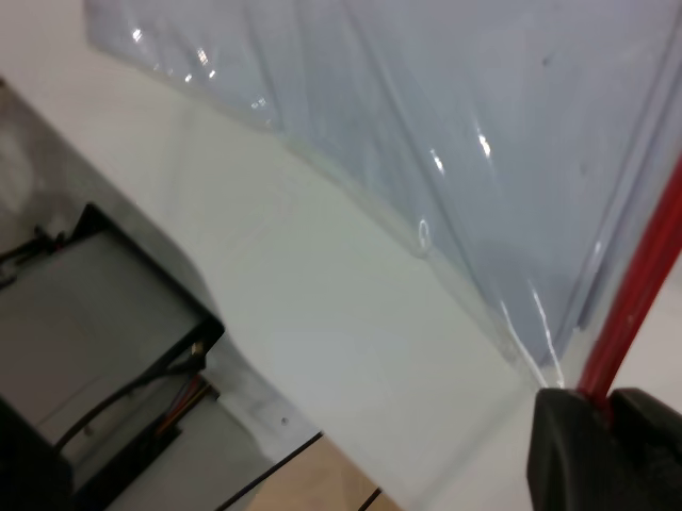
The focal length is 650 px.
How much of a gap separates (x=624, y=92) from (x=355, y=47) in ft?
0.268

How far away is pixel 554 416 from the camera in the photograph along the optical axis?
4.48 inches

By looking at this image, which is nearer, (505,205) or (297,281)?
(505,205)

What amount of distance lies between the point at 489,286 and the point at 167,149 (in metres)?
0.138

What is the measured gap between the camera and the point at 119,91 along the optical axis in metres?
0.259

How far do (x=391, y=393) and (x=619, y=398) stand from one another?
0.161 m

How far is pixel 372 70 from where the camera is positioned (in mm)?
210

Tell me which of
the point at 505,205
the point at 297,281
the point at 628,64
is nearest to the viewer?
the point at 628,64

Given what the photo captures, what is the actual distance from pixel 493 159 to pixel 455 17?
0.147ft

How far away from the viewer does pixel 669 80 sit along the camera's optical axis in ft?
0.576

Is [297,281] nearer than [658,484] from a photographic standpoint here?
No

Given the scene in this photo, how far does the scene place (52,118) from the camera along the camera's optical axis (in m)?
0.282

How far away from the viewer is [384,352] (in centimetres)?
26.7

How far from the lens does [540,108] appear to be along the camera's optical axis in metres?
0.193

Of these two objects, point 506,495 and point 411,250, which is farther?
point 506,495

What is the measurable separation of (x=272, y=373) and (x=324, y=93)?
13.8cm

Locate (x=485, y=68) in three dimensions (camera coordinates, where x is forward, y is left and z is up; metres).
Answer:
(0.195, -0.045, 0.058)

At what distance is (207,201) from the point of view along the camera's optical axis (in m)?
0.268

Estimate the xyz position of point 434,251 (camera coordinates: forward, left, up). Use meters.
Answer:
(0.233, -0.036, 0.003)

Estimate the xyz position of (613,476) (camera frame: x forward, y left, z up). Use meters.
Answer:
(0.095, -0.040, -0.031)

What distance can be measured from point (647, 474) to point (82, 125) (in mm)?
249

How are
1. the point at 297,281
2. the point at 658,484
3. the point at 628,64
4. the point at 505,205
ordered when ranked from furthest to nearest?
the point at 297,281
the point at 505,205
the point at 628,64
the point at 658,484

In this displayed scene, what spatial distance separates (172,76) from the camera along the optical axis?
24.5 centimetres
